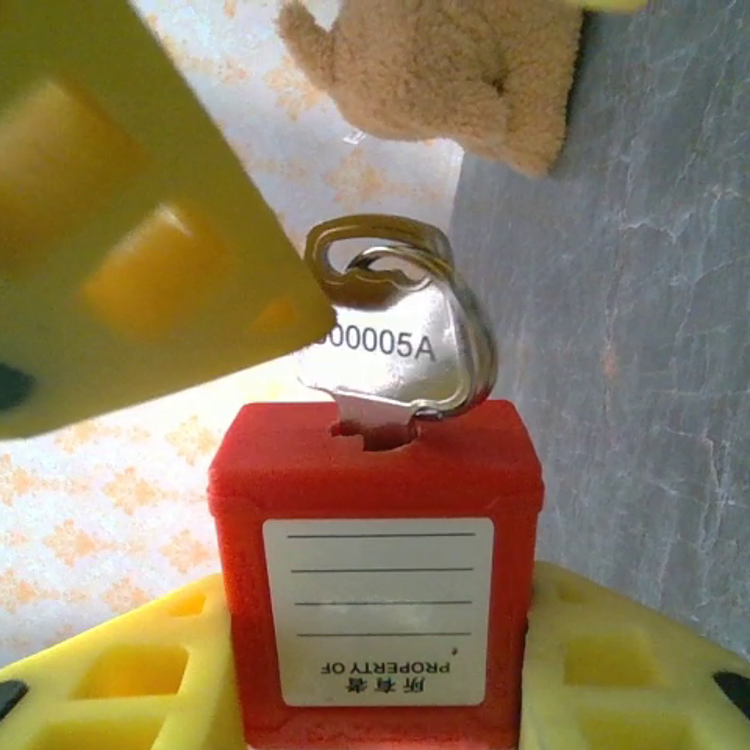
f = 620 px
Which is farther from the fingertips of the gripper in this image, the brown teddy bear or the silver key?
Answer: The brown teddy bear.
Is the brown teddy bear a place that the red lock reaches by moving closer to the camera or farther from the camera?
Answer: Farther.
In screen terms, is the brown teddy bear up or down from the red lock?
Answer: Up.
